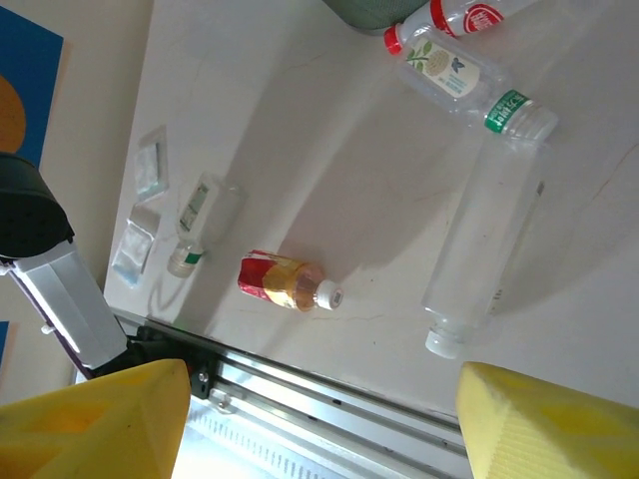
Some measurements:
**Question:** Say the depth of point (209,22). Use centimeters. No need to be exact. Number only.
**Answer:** 70

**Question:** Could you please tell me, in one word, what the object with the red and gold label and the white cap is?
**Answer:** Bottle

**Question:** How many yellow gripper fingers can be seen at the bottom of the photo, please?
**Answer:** Two fingers

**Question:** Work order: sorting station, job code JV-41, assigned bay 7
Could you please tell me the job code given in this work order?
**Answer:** The job code in the work order is JV-41.

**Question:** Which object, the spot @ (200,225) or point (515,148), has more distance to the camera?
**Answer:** spot @ (200,225)

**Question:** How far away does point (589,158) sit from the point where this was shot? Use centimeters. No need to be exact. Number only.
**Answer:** 35

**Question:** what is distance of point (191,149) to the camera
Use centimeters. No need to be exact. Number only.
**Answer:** 68

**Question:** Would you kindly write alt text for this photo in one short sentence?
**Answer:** Several plastic bottles and two small clear packets lie on a pale surface, seen between two yellow gripper fingers.

